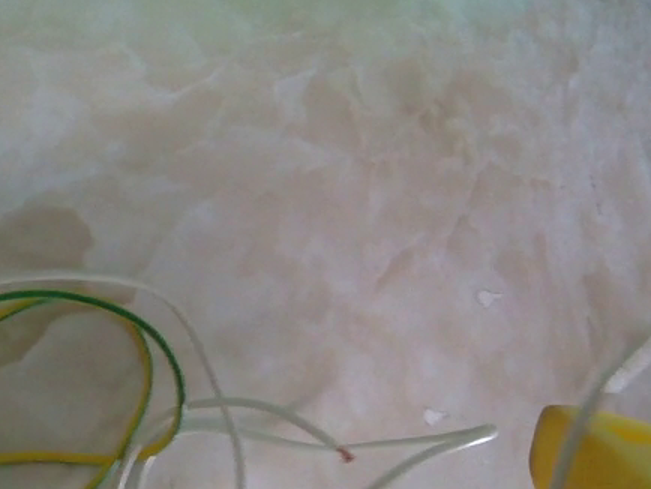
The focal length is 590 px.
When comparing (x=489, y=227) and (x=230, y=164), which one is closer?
(x=230, y=164)

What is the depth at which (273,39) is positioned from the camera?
6.78 inches

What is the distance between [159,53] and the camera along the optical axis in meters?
0.144

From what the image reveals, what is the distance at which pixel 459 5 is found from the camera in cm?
25.0

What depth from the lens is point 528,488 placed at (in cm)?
21.2

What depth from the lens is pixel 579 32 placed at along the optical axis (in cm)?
33.1

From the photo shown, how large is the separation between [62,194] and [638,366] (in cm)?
26.8

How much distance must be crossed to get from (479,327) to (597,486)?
128mm

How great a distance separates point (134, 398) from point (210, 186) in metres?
0.054

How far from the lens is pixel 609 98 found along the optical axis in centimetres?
33.8

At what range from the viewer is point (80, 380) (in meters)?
0.116

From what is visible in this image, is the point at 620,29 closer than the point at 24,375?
No

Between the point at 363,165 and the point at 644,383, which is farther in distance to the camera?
the point at 644,383

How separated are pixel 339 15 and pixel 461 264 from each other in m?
0.095

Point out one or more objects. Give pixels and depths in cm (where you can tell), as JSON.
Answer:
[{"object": "cables", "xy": [176, 366]}, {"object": "desk", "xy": [414, 153], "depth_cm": 20.7}]

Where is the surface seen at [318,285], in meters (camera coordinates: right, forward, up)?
(-0.002, 0.165, -0.011)

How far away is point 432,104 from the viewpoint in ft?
0.725

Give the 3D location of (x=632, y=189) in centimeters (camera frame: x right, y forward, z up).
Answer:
(16.1, 33.1, 2.9)
